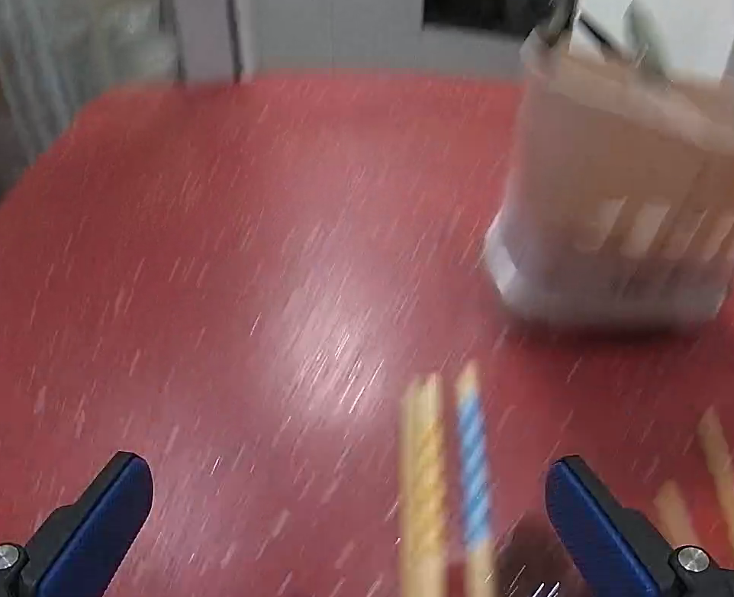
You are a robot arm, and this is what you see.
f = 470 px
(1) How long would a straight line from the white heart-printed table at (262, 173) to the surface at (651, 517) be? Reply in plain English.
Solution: I don't see the white heart-printed table anywhere in the frame.
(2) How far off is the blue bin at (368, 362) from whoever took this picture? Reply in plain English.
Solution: I can't find the blue bin in this picture.
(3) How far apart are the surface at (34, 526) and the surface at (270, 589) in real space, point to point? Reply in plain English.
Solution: The actual distance between the surface at (34, 526) and the surface at (270, 589) is close to 4.7in.
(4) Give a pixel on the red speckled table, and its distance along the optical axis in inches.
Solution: (189, 258), 11.2in
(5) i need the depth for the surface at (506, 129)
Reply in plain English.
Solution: The surface at (506, 129) has a depth from the camera of 16.5in.
